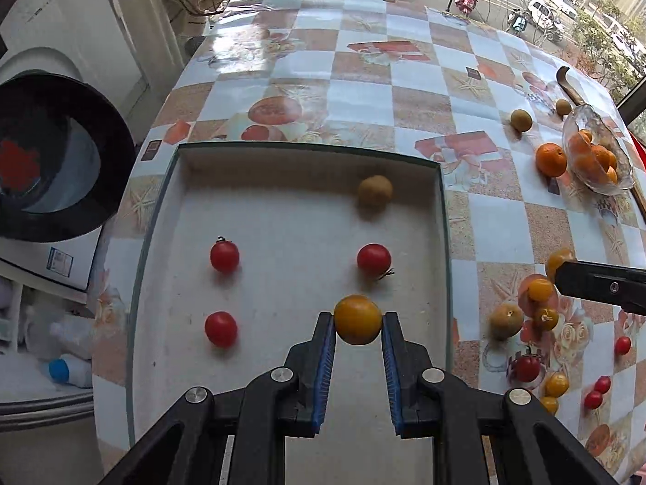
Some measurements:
Suppose a person claims the yellow-orange fruit seen at (357, 319) is farther from the lens than the red tomato seen at (373, 258). Is that person wrong or right?
a. wrong
b. right
Answer: a
Would the red tomato seen at (373, 258) need a longer hook than the yellow-orange fruit seen at (357, 319) to pull it in to the camera?
a. yes
b. no
Answer: a
